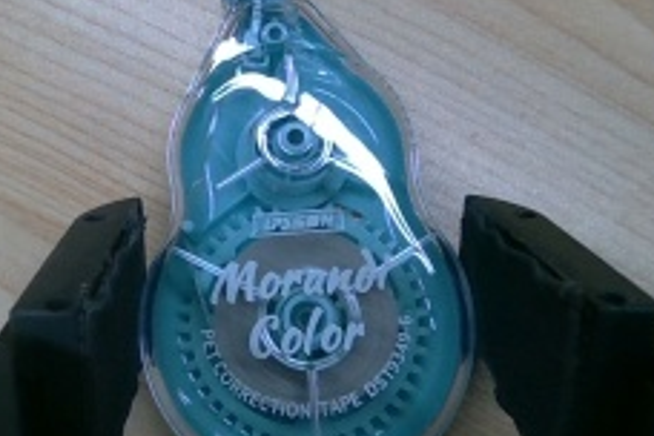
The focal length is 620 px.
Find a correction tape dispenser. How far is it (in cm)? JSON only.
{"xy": [311, 319], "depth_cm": 9.2}
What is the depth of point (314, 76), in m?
0.091
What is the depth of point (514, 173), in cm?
11.4
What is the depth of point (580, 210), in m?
0.113
